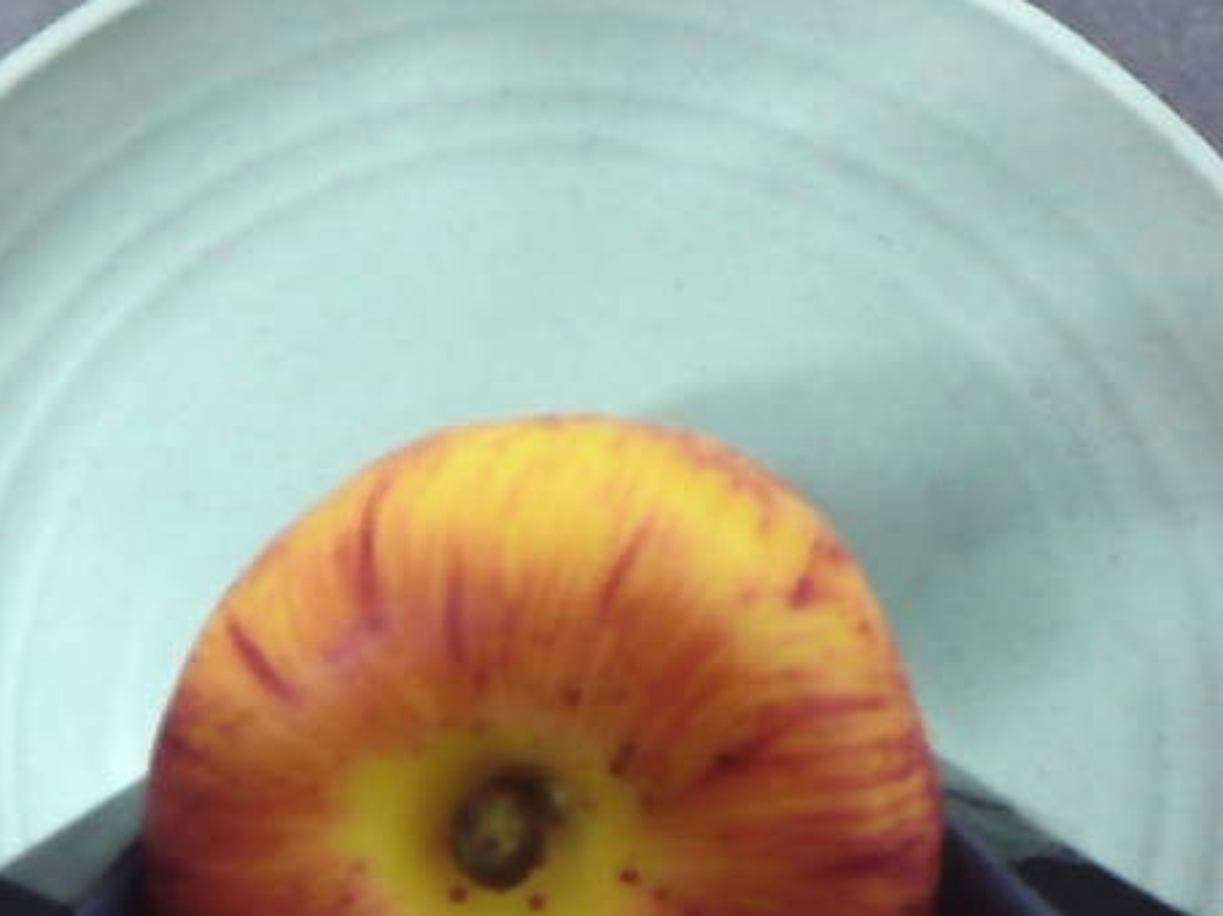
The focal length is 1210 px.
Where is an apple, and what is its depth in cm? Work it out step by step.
Position in the image: (542, 774)
Endpoints: (149, 798), (938, 798)
Span in pixels = 938 - 149 = 789 px
Physical span: about 6.2 cm
Depth = focal length * physical span / span in pixels = 1210 * 6.2 / 789 = 9.5 cm
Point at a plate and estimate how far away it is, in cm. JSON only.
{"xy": [391, 168], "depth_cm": 16.9}
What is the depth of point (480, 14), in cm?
16.5
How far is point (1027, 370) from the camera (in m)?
0.164
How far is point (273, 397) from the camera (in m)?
0.165
